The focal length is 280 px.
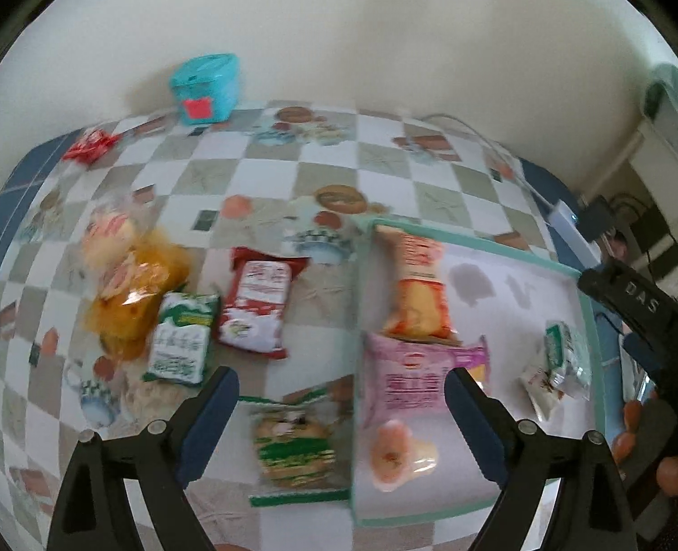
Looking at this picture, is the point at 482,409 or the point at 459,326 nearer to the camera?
the point at 482,409

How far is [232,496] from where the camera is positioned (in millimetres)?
135

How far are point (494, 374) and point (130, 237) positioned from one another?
1.075 feet

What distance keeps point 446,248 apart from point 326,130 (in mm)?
217

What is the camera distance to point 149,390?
0.159 metres

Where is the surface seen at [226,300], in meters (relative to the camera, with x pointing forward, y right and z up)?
(0.180, -0.078, -0.017)

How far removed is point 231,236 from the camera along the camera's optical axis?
0.232 m

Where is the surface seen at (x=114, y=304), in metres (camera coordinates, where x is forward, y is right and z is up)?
(0.144, -0.156, -0.017)

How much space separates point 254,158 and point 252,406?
0.254 metres

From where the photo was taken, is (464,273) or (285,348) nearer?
(285,348)

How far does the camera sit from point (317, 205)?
0.861 ft

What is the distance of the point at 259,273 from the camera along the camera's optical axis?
7.60 inches

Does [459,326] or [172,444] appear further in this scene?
[459,326]

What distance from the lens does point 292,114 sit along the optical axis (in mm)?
338

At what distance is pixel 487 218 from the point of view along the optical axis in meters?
0.299

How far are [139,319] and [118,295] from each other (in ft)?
0.082

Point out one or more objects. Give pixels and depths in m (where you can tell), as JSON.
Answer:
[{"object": "plain cream wall", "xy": [386, 39]}, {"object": "checkered tablecloth", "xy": [269, 174], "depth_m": 0.274}]

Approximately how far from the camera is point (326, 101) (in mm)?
361
